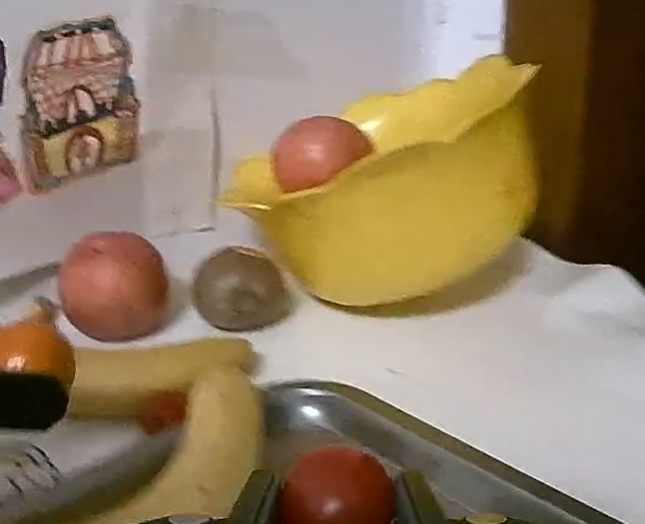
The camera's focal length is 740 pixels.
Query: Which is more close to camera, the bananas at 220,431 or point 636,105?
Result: The bananas at 220,431.
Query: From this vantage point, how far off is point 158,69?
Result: 47.3cm.
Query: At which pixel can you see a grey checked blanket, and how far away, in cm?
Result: I can't see the grey checked blanket here.
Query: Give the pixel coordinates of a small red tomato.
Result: 335,502
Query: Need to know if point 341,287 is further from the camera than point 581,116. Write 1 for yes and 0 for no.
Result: 0
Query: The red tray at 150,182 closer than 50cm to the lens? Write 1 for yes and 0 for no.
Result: I don't see the red tray anywhere in the frame.
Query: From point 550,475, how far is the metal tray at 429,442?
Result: 6.1cm.
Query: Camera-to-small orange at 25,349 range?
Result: 21.8cm.
